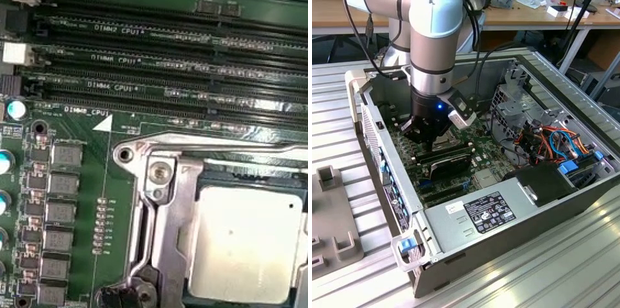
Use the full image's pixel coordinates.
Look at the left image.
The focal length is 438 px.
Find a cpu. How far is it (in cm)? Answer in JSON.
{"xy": [248, 246], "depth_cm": 16.0}
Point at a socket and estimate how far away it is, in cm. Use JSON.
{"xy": [154, 222], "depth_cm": 16.1}
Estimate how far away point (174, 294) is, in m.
0.161
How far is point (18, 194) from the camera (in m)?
0.163
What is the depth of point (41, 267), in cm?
15.9
